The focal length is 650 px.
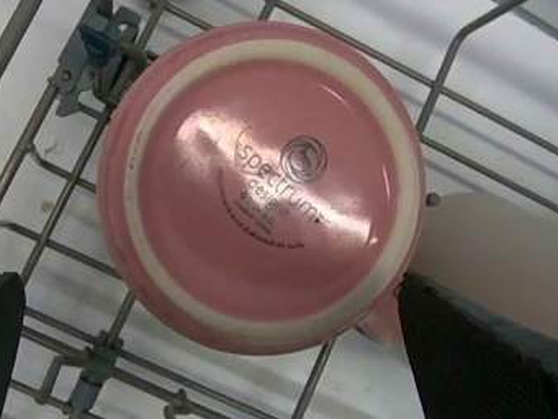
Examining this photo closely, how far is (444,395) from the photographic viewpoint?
120 mm

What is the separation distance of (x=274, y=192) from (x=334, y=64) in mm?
35

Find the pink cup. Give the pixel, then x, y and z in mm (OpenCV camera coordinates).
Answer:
(261, 184), at (-5, -6, 160)

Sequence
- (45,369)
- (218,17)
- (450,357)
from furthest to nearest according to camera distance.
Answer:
(218,17) > (45,369) > (450,357)

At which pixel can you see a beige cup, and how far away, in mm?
[526,265], 217 mm

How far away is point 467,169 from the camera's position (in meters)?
0.347

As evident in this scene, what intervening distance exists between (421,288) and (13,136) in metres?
0.223

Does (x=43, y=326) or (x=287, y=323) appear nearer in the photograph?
(x=287, y=323)

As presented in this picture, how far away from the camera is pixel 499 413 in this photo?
0.317ft

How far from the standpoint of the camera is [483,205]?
0.273 meters

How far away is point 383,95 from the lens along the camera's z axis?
0.166m

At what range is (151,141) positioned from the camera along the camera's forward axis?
151mm

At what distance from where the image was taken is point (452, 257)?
0.244 meters

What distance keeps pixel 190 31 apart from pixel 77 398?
0.175m

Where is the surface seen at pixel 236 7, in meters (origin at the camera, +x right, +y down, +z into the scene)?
(-0.021, -0.100, 0.316)

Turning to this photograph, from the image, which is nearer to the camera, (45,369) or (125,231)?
(125,231)

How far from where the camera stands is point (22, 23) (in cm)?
14.5

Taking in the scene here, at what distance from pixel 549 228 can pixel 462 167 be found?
107 millimetres

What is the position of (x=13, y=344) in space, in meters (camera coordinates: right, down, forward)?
(-0.059, 0.030, 0.139)
